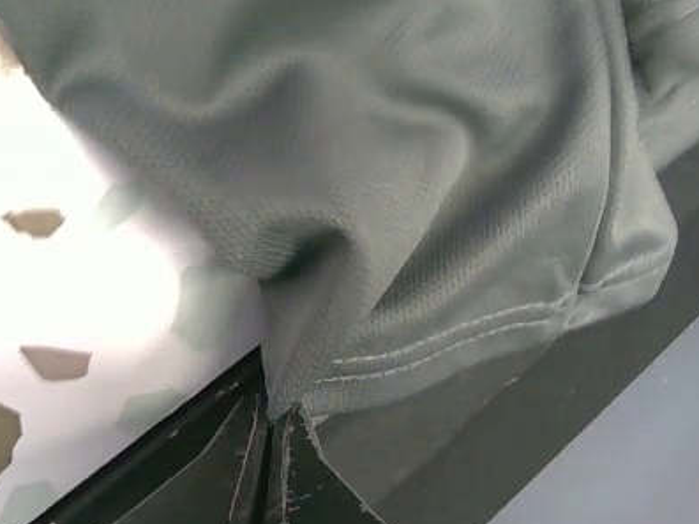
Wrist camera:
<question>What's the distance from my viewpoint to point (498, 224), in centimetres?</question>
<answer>about 14.7 centimetres</answer>
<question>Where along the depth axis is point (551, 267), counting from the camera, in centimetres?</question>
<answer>about 15.8 centimetres</answer>
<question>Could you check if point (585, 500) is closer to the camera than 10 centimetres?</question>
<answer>no</answer>
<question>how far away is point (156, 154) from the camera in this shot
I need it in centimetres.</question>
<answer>about 12.0 centimetres</answer>
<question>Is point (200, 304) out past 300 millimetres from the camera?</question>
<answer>no</answer>
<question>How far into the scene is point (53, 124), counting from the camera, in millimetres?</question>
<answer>about 114 millimetres</answer>
